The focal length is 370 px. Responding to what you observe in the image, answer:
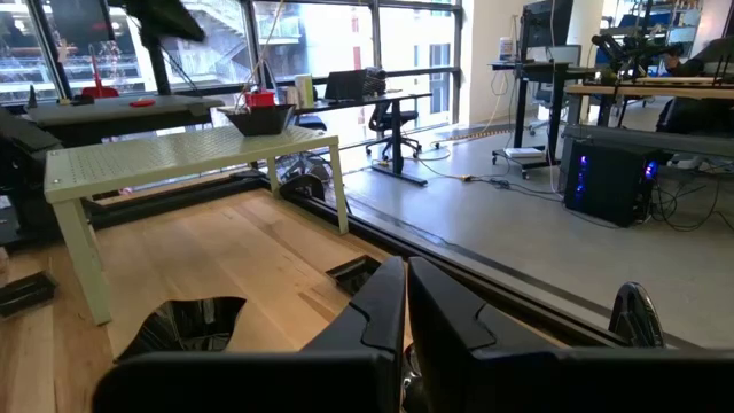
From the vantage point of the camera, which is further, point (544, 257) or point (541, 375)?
point (544, 257)

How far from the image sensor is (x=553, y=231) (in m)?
2.431

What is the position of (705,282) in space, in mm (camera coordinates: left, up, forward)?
(-1649, -377, 1829)

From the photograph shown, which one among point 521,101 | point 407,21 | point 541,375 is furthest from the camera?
point 407,21

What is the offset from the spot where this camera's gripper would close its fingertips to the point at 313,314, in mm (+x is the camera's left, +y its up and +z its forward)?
(75, -95, 282)

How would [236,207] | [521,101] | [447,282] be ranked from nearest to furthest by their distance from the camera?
[447,282]
[236,207]
[521,101]

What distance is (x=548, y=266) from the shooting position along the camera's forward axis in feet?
6.683

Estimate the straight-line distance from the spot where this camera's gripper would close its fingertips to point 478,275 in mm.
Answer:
332

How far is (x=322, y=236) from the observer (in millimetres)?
561

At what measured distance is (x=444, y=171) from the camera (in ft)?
12.302

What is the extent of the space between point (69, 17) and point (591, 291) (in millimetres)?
2289

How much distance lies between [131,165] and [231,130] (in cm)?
20.6

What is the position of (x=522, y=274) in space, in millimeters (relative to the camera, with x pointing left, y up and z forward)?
(-790, -362, 1980)

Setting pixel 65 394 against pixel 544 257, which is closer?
pixel 65 394

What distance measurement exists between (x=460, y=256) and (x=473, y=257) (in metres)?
0.072

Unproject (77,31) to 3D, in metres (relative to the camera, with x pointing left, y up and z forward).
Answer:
(0.856, 0.505, 1.056)

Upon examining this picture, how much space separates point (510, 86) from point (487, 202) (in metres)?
2.533

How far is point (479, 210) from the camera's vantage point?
9.248 feet

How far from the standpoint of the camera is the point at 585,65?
3143 mm

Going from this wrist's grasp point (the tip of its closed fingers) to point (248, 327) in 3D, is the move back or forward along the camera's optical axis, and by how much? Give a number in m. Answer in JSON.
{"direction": "forward", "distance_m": 0.267}

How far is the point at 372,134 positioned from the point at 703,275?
298.4 centimetres

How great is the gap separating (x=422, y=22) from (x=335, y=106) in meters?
2.375

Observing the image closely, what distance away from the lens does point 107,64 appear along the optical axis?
2.766 m

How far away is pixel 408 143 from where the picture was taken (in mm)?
4125

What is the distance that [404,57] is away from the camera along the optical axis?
434.8cm

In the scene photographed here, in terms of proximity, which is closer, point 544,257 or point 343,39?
point 544,257

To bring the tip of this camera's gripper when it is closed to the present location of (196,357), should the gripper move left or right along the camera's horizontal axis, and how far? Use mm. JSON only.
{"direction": "left", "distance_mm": 27}
